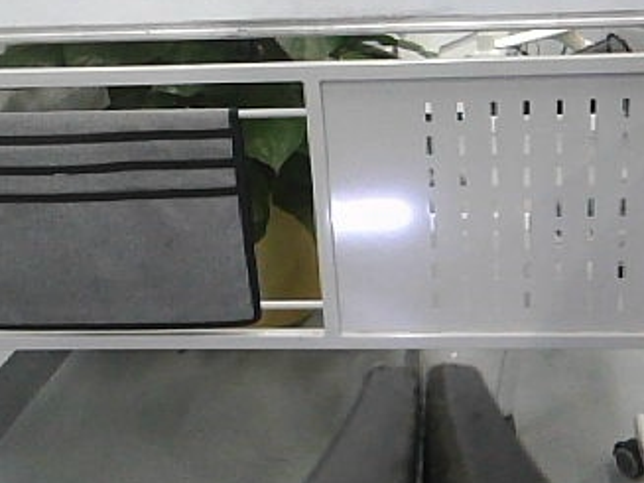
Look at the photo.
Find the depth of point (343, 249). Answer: 123.9 centimetres.
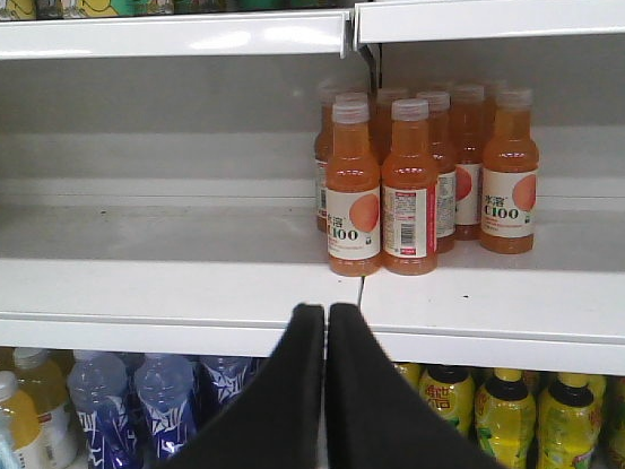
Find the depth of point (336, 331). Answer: 10.2 centimetres.
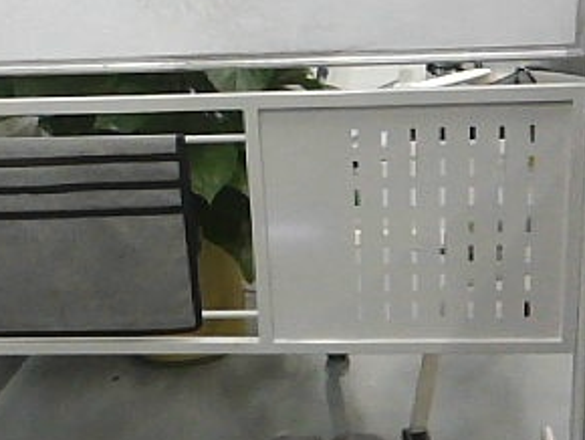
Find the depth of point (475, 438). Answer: 190.1 centimetres.
